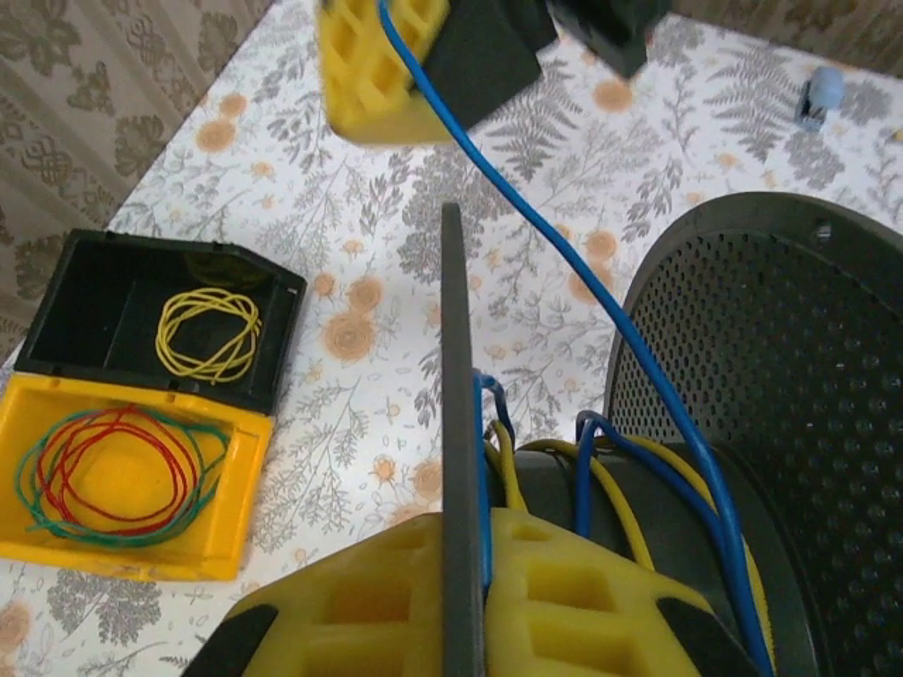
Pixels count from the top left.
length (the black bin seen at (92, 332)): 0.185 meters
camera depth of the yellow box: 0.385 meters
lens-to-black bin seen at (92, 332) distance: 0.458 meters
